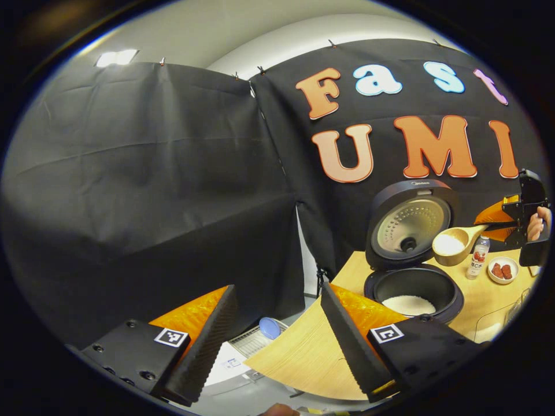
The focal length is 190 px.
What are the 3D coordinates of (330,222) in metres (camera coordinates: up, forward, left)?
(-0.107, 1.192, -0.358)

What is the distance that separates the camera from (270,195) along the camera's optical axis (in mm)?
1022

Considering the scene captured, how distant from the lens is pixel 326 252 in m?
1.245

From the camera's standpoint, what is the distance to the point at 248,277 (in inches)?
35.73

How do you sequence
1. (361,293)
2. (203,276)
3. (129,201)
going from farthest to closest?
(203,276) → (361,293) → (129,201)

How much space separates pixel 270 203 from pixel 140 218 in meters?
0.666

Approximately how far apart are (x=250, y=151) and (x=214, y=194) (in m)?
0.376

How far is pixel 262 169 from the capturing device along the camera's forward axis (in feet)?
3.306

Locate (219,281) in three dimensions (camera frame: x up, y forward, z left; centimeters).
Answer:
(-37.1, 73.7, 25.7)

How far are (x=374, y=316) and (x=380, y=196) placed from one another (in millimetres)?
303

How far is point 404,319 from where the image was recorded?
68 mm

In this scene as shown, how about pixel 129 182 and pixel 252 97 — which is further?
pixel 252 97

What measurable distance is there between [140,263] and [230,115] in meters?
0.911

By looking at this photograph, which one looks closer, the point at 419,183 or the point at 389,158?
the point at 419,183

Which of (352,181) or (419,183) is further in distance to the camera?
(352,181)

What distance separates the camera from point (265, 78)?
102.3 cm

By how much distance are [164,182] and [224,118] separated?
0.534 m

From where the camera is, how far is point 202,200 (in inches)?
27.00

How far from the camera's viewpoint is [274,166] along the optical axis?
109.9cm

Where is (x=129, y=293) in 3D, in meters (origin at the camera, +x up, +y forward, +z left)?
(-0.332, 0.414, 0.506)

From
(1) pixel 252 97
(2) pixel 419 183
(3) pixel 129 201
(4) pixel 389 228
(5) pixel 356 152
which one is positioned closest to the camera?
(2) pixel 419 183

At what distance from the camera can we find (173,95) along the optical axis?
0.596m

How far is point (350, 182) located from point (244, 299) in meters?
0.932
